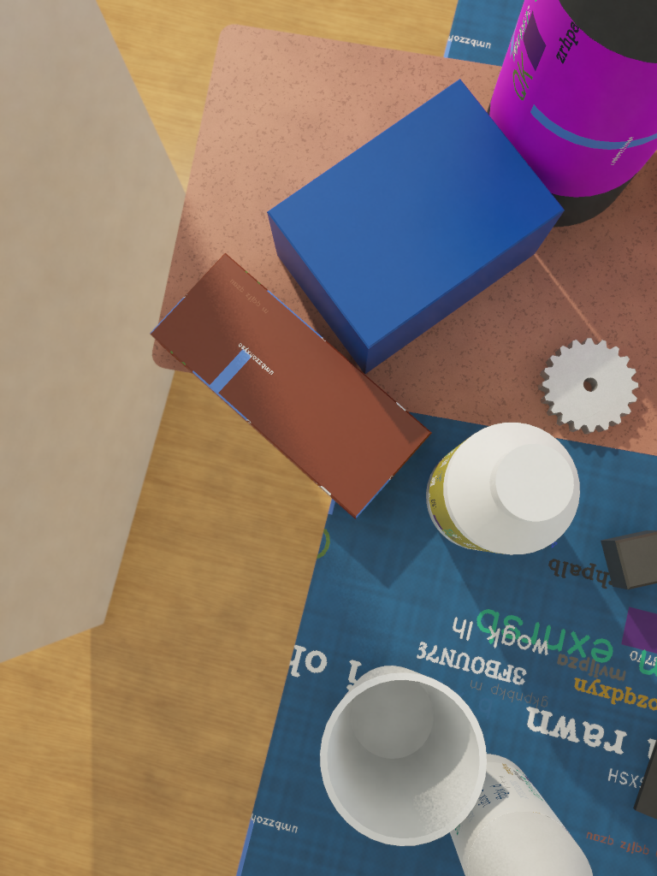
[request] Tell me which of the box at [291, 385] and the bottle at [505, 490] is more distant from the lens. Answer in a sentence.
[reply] Checking the box at [291, 385] against the bottle at [505, 490], the farther from the camera turns out to be the box.
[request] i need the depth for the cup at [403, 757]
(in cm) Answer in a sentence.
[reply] From the lens, the cup at [403, 757] is about 40.5 cm away.
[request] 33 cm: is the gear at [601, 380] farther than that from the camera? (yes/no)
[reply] yes
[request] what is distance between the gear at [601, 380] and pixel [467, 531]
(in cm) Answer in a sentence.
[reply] distance from the gear at [601, 380] to pixel [467, 531] is roughly 14.1 cm
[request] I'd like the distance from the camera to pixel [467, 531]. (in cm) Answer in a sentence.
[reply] In this image, the depth of pixel [467, 531] is roughly 33.6 cm.
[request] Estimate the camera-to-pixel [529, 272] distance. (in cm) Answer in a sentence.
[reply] The camera is separated from pixel [529, 272] by 43.9 cm.
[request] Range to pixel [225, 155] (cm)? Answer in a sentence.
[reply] The camera sees pixel [225, 155] at a depth of 45.1 cm.
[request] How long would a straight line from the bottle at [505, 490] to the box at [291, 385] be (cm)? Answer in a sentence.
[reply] The distance separating the bottle at [505, 490] and the box at [291, 385] is roughly 14.4 cm.
